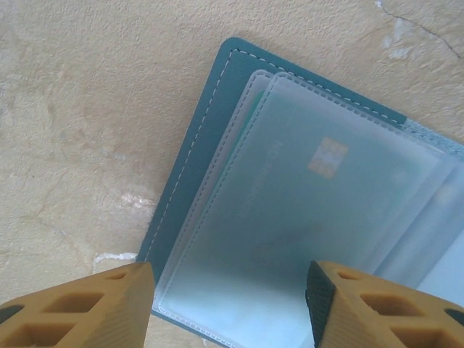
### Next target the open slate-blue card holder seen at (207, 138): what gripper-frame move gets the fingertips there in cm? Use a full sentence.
From the current fingertip position, the open slate-blue card holder seen at (207, 138) is reached by moving 0.8 centimeters to the left, 4.0 centimeters up and 2.1 centimeters forward.

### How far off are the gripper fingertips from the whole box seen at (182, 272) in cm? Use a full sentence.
I'd need a view that shows the whole box, and this one doesn't.

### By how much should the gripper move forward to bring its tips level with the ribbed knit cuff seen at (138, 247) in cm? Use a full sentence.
I don't see the ribbed knit cuff anywhere in the frame.

